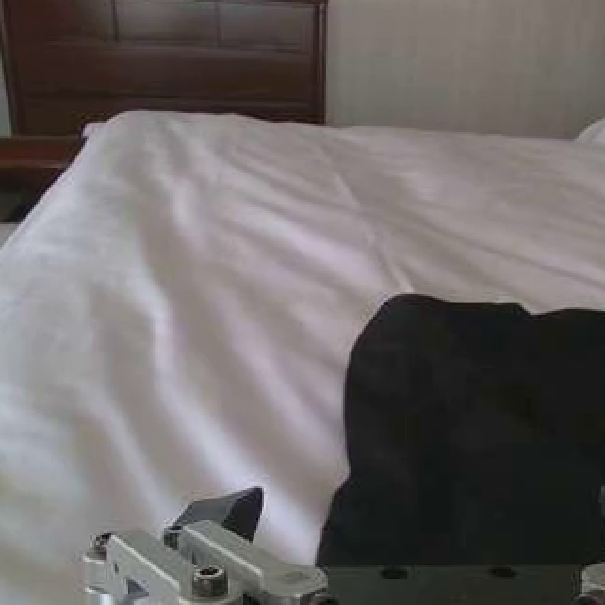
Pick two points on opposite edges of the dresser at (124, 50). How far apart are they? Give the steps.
True span ~ 112.7 cm
Edge pixels: (2, 54), (324, 46)
Span in the image = sqrt((324 - 2)**2 + (54 - 46)**2) = 322 px
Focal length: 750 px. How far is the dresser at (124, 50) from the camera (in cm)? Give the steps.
Depth = focal length * true span / span in the image = 750 * 112.7 / 322 = 262.5 cm
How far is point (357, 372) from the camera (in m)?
0.489
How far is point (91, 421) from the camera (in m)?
0.431
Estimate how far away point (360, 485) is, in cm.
38.5
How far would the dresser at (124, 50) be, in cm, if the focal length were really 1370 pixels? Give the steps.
Depth = focal length * true span / span in the image = 1370 * 112.7 / 322 = 479.5 cm
